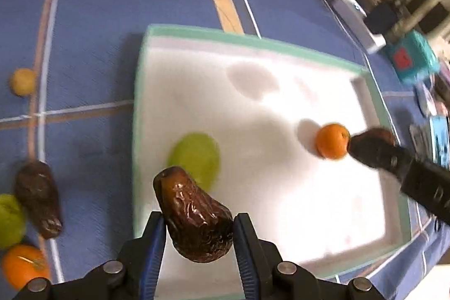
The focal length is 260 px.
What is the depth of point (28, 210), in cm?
14.2
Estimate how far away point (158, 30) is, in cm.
21.3
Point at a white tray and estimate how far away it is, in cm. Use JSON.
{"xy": [262, 98], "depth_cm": 24.5}
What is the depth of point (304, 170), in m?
0.23
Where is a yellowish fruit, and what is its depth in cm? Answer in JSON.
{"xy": [24, 79], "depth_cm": 18.0}
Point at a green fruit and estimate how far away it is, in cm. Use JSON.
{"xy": [1, 220], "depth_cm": 12.7}
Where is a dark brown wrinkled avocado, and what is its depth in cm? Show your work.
Location: (200, 226)
Edges: (165, 223), (221, 204)
Size in the image = sqrt((221 - 165)^2 + (223 - 204)^2) = 59 px
True size ≈ 2.7 cm
Depth = focal length * true size / size in the image = 260 * 2.7 / 59 = 11.9 cm
